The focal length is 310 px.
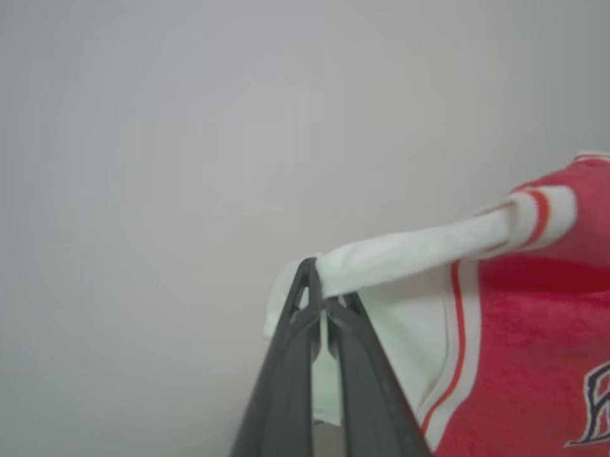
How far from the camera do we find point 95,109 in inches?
12.77

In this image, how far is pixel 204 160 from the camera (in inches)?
13.61

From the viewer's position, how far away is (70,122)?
12.73 inches

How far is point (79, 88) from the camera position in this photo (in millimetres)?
321
